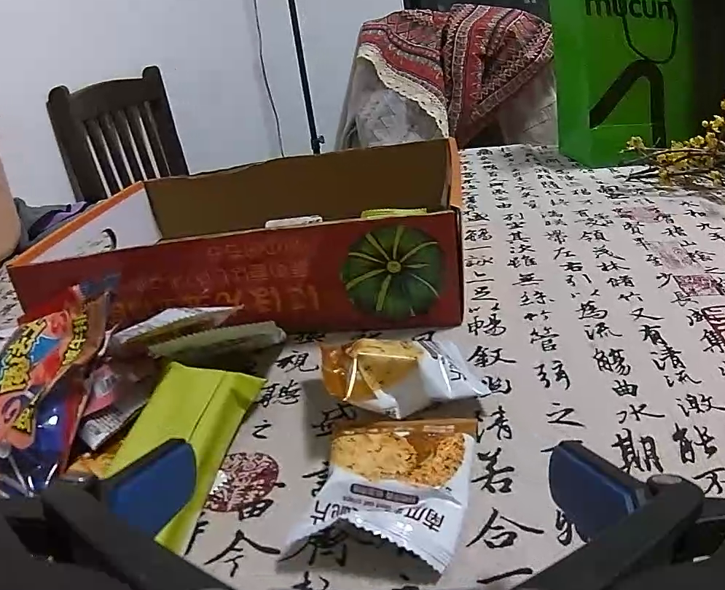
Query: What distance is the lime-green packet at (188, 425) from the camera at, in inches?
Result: 8.6 in
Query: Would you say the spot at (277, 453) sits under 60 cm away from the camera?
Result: Yes
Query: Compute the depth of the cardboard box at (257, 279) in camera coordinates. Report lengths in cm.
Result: 31.7 cm
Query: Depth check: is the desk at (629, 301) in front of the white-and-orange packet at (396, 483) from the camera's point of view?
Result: No
